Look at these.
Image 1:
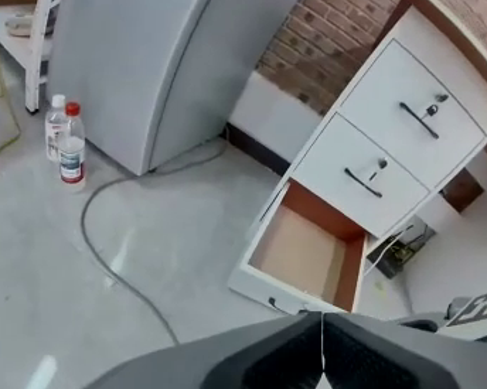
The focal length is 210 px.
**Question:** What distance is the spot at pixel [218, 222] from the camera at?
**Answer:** Its depth is about 69.9cm.

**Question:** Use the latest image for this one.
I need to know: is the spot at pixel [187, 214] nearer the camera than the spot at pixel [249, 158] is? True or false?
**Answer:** True

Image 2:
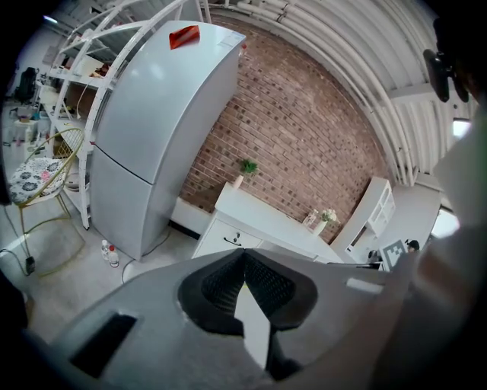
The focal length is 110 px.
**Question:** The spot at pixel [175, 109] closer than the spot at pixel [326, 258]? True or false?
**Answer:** True

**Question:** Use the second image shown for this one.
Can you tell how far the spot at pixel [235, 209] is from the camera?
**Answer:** It's roughly 64.3cm from the lens.

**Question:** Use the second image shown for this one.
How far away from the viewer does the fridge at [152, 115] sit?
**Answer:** I'd say 36.6cm.

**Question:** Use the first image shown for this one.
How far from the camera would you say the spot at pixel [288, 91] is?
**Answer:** That's 93.2cm.

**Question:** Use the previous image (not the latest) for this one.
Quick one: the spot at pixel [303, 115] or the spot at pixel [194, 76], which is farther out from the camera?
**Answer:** Probably the spot at pixel [303, 115].

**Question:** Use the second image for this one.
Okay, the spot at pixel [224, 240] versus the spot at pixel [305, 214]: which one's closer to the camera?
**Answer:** The spot at pixel [224, 240] is nearer the lens.

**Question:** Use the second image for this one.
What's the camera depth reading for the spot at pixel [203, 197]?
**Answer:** Close to 113.2cm.

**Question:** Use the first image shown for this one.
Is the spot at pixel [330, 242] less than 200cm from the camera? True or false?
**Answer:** True

